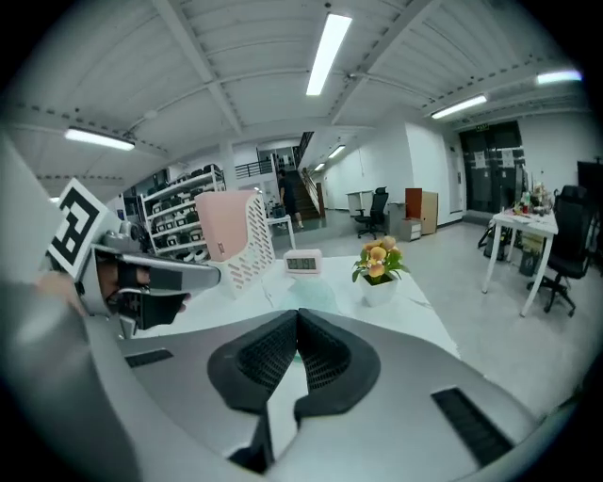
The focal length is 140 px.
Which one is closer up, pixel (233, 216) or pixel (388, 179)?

pixel (233, 216)

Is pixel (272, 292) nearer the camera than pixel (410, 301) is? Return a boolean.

false

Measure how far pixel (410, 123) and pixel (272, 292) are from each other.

376 cm

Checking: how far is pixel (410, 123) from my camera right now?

197 cm

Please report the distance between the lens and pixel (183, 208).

241 cm

